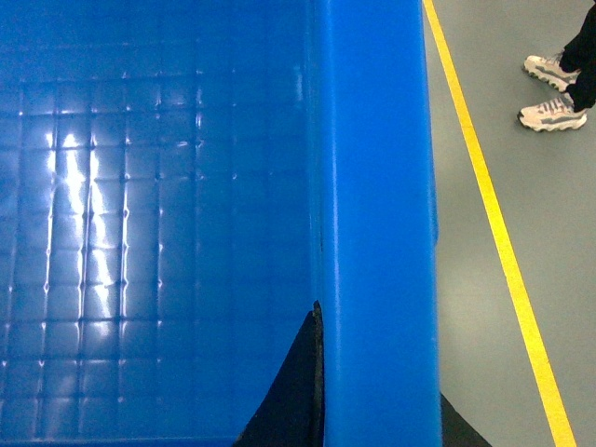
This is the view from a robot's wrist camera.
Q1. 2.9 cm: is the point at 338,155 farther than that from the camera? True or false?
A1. True.

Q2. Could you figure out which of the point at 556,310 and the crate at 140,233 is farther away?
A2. point at 556,310

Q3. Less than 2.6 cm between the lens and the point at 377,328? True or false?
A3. False.

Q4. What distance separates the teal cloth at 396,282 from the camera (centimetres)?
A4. Not in frame.

